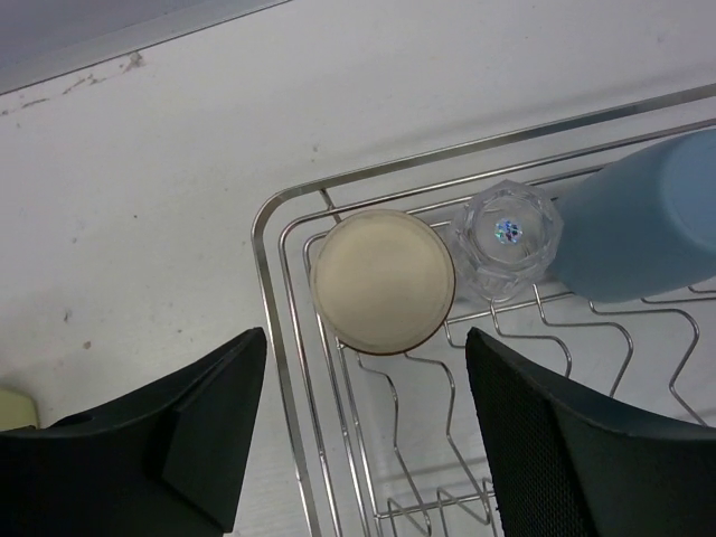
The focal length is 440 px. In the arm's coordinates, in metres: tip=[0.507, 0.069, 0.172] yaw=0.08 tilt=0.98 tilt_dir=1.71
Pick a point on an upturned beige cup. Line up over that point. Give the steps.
Upturned beige cup: pixel (383, 280)
Spot straight below the gripper: (373, 326)
Error right in the picture ≈ 0.005 m
Error up in the picture ≈ 0.021 m
Picture right, in the arm's axes = (cos(yaw), sin(yaw)) = (cos(0.08), sin(0.08)) = (0.997, 0.080)
Picture up, in the arm's axes = (-sin(yaw), cos(yaw)) = (-0.080, 0.997)
Move = error right * picture right + error up * picture up = 0.005 * (0.997, 0.080) + 0.021 * (-0.080, 0.997) = (0.003, 0.021) m
New position = tip + move = (0.507, 0.069) + (0.003, 0.021) = (0.510, 0.090) m
Distance to move = sqrt(0.003^2 + 0.021^2) = 0.021 m
Lined up already (within 0.02 m)? 0.021 >= 0.02, so no
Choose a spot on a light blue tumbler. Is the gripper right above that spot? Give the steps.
Light blue tumbler: pixel (638, 218)
Spot straight below the gripper: (373, 326)
Error right in the picture ≈ 0.114 m
Error up in the picture ≈ 0.046 m
Picture right, in the arm's axes = (cos(yaw), sin(yaw)) = (cos(0.08), sin(0.08)) = (0.997, 0.080)
Picture up, in the arm's axes = (-sin(yaw), cos(yaw)) = (-0.080, 0.997)
Move = error right * picture right + error up * picture up = 0.114 * (0.997, 0.080) + 0.046 * (-0.080, 0.997) = (0.110, 0.055) m
New position = tip + move = (0.507, 0.069) + (0.110, 0.055) = (0.617, 0.124) m
Distance to move = sqrt(0.110^2 + 0.055^2) = 0.123 m
Lined up (within 0.02 m)? 0.123 >= 0.02, so no
